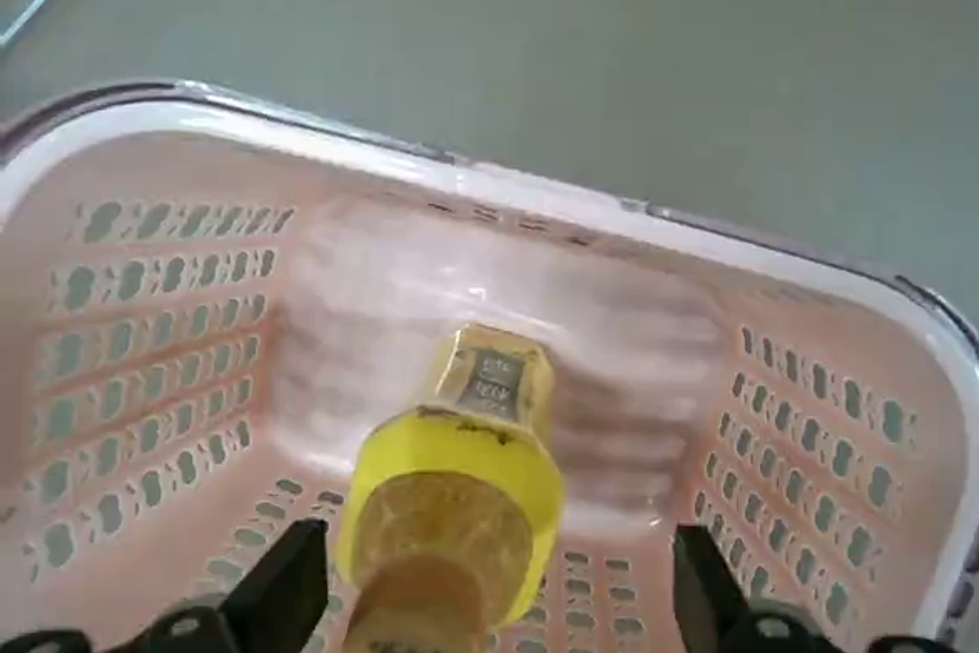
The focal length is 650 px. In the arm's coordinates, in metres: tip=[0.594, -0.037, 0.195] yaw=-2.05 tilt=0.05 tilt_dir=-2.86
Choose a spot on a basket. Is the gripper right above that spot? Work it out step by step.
Basket: at (236, 273)
Where the gripper would land: (504, 526)
Gap right in the picture ~ -0.123 m
Gap up in the picture ~ 0.054 m
Picture right, in the arm's axes = (cos(yaw), sin(yaw)) = (cos(-2.05), sin(-2.05)) = (-0.461, -0.887)
Picture up, in the arm's axes = (-sin(yaw), cos(yaw)) = (0.887, -0.461)
Move = gap right * picture right + gap up * picture up = -0.123 * (-0.461, -0.887) + 0.054 * (0.887, -0.461) = (0.105, 0.084) m
New position = tip + move = (0.594, -0.037) + (0.105, 0.084) = (0.699, 0.047) m
Distance to move = sqrt(0.105**2 + 0.084**2) = 0.134 m
Lined up (within 0.02 m)? 0.134 >= 0.02, so no
